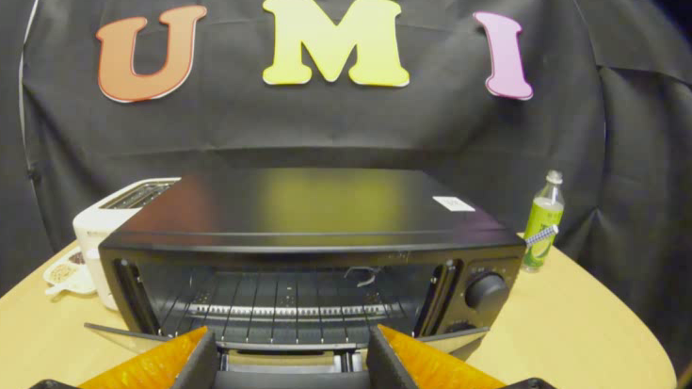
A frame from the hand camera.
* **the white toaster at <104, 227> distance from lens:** 26.1 centimeters
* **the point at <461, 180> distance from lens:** 72.6 centimeters
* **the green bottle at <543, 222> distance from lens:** 42.5 centimeters
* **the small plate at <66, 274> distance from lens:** 32.6 centimeters
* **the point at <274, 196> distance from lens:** 27.8 centimeters
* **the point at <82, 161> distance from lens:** 55.7 centimeters
